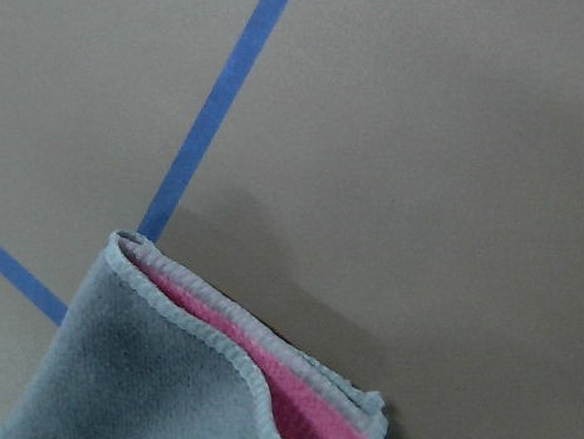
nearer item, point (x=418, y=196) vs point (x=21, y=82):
Point (x=418, y=196)
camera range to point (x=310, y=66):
7.9 inches
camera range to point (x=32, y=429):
8.6 inches
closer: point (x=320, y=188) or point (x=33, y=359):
Point (x=320, y=188)
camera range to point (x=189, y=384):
7.8 inches
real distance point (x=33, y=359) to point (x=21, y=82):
4.8 inches
